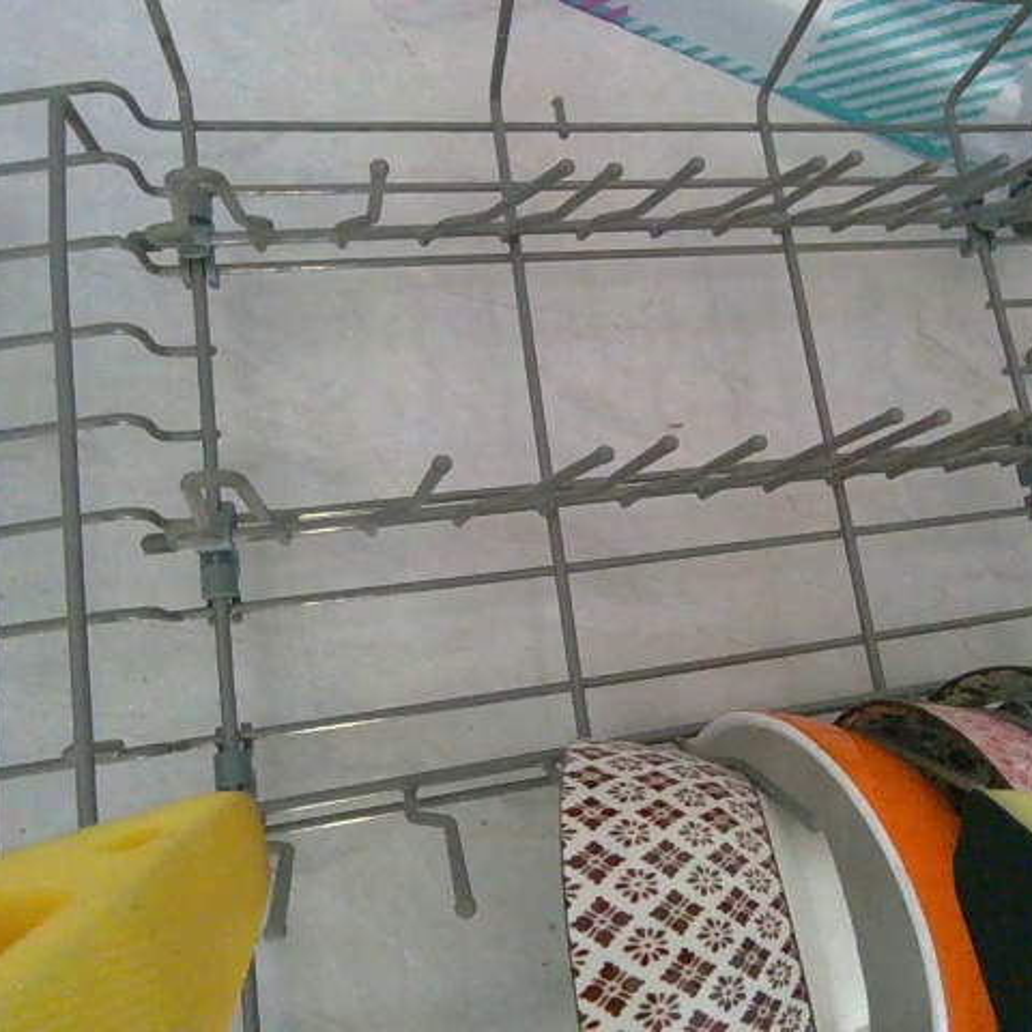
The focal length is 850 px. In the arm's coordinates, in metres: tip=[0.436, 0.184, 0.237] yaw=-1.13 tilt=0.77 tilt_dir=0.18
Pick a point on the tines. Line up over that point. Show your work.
Tines: at (633, 463)
Spot straight below the gripper: (463, 789)
Gap right in the image: about 0.059 m
Gap up in the image: about 0.119 m
Image right, in the arm's axes = (cos(yaw), sin(yaw)) = (cos(-1.13), sin(-1.13)) = (0.427, -0.904)
Image up, in the arm's axes = (-sin(yaw), cos(yaw)) = (0.904, 0.427)
Move = gap right * image right + gap up * image up = 0.059 * (0.427, -0.904) + 0.119 * (0.904, 0.427) = (0.133, -0.003) m
Target = tip + move = (0.436, 0.184) + (0.133, -0.003) = (0.569, 0.181) m
Length of the move = sqrt(0.133^2 + (-0.003)^2) = 0.133 m
Lined up already (within 0.02 m)? 0.133 >= 0.02, so no
